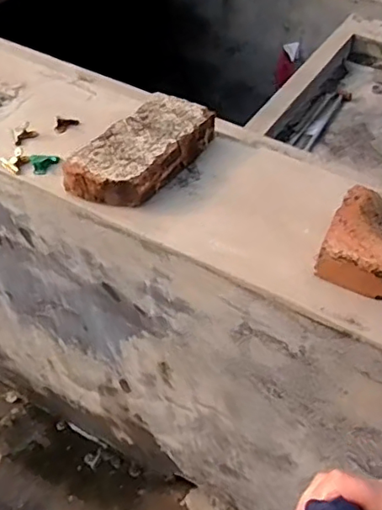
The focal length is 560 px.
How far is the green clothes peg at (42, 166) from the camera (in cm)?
82.5
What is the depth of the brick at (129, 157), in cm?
82.0
